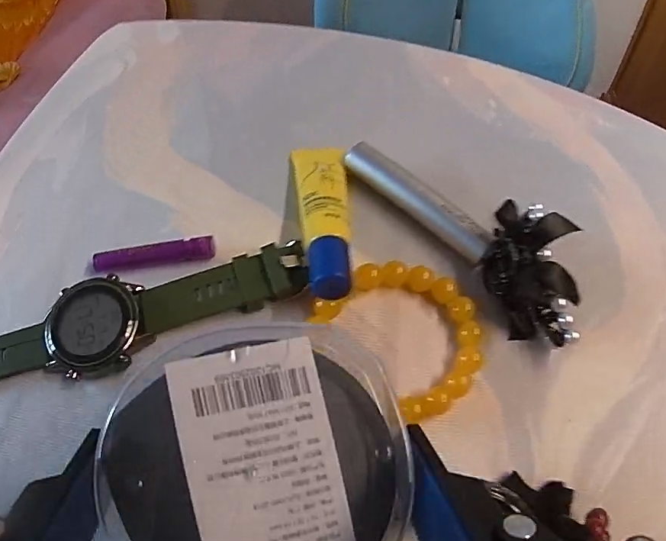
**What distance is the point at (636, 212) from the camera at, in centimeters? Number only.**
24.9

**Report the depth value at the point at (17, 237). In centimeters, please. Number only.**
21.6

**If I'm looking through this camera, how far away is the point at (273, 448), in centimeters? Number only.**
9.4

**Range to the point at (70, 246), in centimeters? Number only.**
21.4

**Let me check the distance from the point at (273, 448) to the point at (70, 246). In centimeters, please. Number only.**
17.8

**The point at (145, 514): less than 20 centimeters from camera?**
yes

